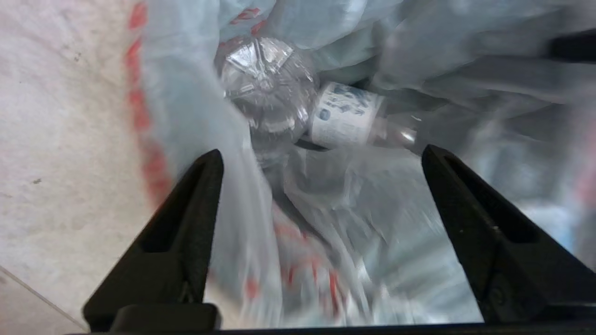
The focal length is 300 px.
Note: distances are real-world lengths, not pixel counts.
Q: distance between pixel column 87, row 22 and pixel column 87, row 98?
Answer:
roughly 8.5 centimetres
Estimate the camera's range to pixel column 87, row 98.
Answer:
roughly 34.3 centimetres
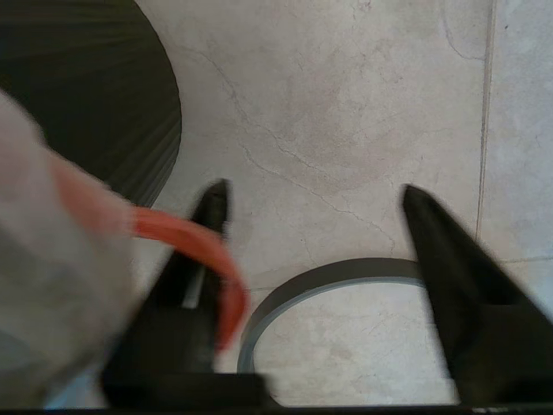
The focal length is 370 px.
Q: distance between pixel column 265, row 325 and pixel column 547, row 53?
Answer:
roughly 26.9 centimetres
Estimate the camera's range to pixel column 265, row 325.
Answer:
roughly 30.7 centimetres
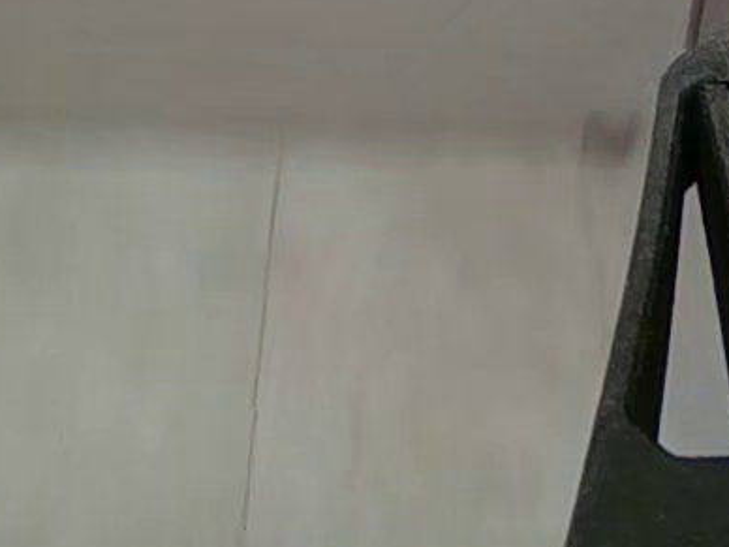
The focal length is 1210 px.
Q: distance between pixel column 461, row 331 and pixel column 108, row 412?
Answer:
roughly 30.1 centimetres
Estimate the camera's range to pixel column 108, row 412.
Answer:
roughly 110.6 centimetres
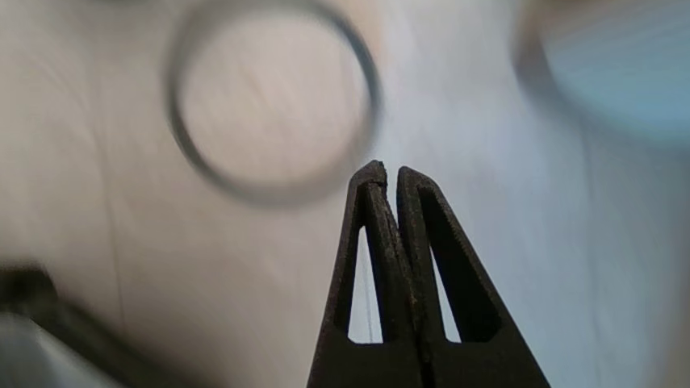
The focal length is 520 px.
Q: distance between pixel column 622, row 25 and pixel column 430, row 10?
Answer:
roughly 26.1 centimetres
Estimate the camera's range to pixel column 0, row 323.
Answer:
roughly 37.0 centimetres
